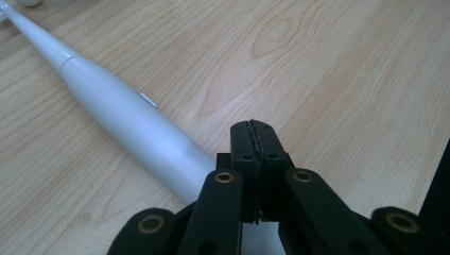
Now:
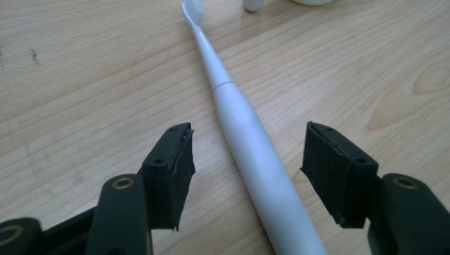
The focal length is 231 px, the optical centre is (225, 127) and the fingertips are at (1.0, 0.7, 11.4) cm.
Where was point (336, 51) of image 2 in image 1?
[154, 31]
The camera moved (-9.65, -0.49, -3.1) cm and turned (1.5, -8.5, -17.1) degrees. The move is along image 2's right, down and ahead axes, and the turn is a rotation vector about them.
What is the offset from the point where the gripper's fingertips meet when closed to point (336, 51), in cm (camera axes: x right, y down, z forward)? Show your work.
Same point in image 1: (154, 31)
Lens distortion: small
Corrected for the turn = (154, 31) rotated by (-1.5, 8.5, 17.1) degrees = (219, 29)
Shift in x = 219 - 336 = -117 px
Pixels from centre = 219 - 225 = -6 px
Depth = (focal length * move right - pixels from centre * move ahead) / shift = (231 * (-9.65) - (-6) * (-3.1)) / (-117) = (-2229.15 - 18.6) / (-117) = -2247.75 / (-117) = 19.2 cm
Right of the camera: about 9.4 cm
Down from the camera: about -6.4 cm
From the fingertips = (right, down, depth) - fingertips = (9.4, -6.4, 19.2) - (1.0, 0.7, 11.4) = (8.4, -7.1, 7.8) cm
Would closing now pinch that exact spot? no
